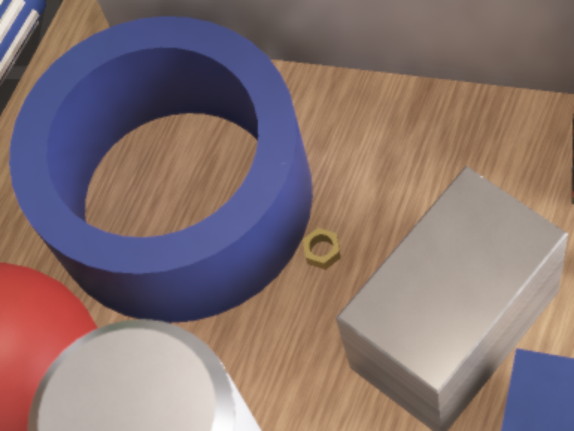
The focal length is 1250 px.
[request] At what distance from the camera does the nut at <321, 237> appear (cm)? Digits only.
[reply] 46.8
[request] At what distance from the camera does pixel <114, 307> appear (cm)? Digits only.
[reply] 46.7
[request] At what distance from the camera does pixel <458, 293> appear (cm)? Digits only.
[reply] 39.9
